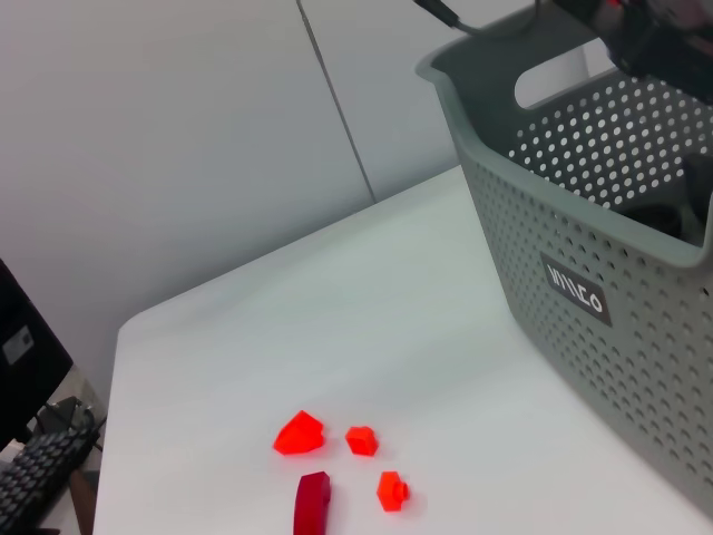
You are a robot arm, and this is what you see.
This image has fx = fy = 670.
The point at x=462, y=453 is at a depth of 0.399 metres.
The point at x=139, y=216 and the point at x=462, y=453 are 0.475 metres apart.
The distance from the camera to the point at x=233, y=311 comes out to 0.664 metres.
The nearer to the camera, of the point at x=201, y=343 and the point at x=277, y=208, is the point at x=201, y=343.
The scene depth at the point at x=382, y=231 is 0.696 metres.
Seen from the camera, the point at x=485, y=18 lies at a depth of 0.719 metres.
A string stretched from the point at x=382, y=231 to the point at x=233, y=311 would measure 0.172 metres.
